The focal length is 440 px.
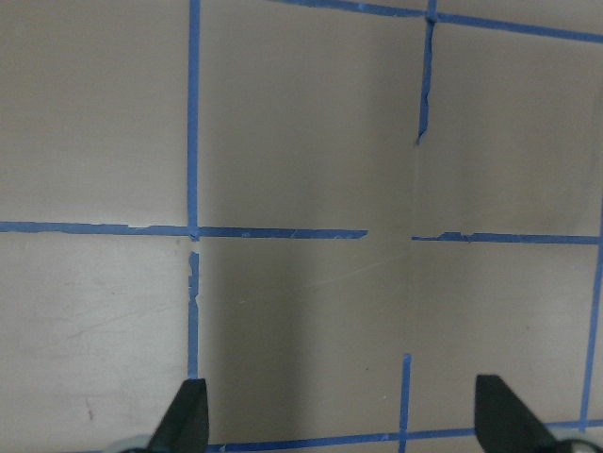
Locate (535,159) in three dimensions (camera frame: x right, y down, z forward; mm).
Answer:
(261, -76, 494)

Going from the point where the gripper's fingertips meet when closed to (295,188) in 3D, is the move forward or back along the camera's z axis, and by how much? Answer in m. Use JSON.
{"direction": "forward", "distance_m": 0.302}

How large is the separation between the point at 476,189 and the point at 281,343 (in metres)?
0.277

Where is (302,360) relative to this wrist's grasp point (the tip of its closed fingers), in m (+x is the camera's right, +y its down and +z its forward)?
(-0.015, 0.091, 0.324)

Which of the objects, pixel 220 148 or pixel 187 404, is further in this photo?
pixel 220 148

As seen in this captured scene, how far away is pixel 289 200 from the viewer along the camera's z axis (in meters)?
0.463

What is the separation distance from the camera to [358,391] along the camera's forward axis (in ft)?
1.632

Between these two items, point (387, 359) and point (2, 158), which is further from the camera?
point (387, 359)

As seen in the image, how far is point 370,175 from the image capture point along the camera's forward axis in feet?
1.546

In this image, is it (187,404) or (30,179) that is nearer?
(187,404)

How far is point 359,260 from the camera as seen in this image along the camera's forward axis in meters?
0.480

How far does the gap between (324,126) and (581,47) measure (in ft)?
1.006

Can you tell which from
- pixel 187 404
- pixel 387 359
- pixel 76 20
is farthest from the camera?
pixel 387 359

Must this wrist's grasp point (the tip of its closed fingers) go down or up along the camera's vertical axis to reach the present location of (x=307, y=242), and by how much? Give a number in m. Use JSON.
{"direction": "up", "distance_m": 0.041}

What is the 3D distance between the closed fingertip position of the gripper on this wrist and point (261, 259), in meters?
0.312

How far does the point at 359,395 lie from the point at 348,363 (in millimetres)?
42

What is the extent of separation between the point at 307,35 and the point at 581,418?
22.13 inches

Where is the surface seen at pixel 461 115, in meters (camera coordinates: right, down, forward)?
(0.170, -0.120, 0.477)

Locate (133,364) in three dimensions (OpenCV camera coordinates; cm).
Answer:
(-18.2, 14.7, 46.0)

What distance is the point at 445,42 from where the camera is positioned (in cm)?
46.5

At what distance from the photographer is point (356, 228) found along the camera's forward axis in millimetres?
476

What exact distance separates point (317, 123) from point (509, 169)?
0.737 ft

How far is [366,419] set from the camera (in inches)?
19.80

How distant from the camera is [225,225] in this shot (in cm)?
45.7

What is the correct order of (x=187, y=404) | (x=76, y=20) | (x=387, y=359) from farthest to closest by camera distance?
1. (x=387, y=359)
2. (x=76, y=20)
3. (x=187, y=404)

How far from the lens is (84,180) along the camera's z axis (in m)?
0.433

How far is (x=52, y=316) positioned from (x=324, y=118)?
13.64 inches
